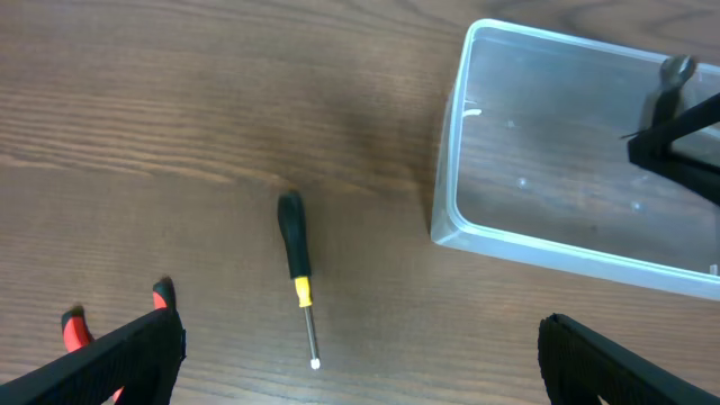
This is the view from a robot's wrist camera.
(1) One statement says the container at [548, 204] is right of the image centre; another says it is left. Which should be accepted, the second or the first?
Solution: the first
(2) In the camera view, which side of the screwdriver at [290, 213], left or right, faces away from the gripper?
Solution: left
